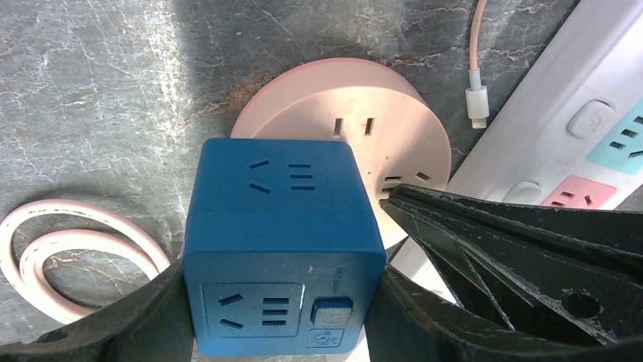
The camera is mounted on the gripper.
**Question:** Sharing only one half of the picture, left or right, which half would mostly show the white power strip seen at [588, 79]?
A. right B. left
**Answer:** A.

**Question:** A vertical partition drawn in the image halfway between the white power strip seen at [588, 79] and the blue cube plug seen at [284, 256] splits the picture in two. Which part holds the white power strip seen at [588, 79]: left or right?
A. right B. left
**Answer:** A.

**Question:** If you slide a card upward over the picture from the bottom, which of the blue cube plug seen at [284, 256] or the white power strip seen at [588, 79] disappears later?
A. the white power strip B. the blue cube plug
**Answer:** A.

